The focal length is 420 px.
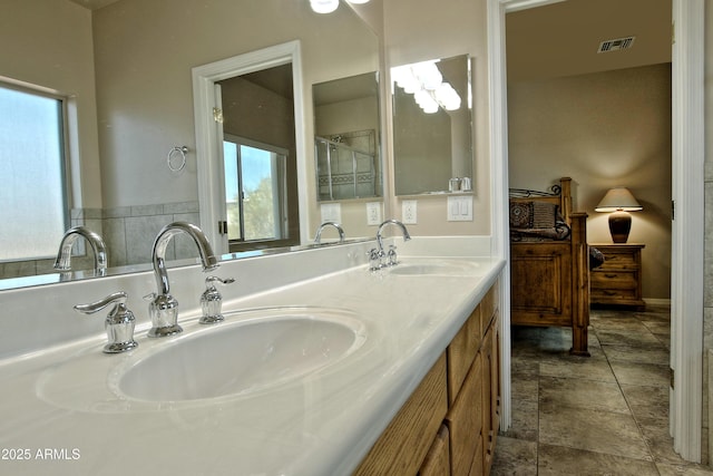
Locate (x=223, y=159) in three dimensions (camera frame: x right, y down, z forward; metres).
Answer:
(-0.33, -0.20, 1.05)

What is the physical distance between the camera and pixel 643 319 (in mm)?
3951

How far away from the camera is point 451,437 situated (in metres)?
0.82

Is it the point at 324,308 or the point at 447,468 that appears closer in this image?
the point at 447,468

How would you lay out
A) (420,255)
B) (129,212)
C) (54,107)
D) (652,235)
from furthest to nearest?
(652,235), (420,255), (129,212), (54,107)

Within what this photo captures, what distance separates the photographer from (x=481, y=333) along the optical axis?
4.20ft

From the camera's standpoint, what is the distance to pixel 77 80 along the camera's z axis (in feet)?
2.39

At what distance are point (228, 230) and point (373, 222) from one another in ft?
3.59

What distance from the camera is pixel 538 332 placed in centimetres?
367

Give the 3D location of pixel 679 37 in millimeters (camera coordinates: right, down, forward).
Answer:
(1267, -788, 1638)

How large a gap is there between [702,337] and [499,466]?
955 millimetres

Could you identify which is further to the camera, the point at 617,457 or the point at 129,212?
the point at 617,457

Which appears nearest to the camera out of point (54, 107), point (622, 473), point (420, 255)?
point (54, 107)

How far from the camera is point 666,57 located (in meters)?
3.67

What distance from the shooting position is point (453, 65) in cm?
201

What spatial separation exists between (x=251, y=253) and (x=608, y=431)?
1.87 metres

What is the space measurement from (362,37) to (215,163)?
4.36ft

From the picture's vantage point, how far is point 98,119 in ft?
2.52

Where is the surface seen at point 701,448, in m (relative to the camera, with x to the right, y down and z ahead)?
(1.39, 0.85, 1.68)

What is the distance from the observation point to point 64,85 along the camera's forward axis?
0.71m

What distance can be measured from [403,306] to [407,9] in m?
1.80

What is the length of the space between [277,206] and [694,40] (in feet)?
5.60

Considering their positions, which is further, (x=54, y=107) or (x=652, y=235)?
(x=652, y=235)
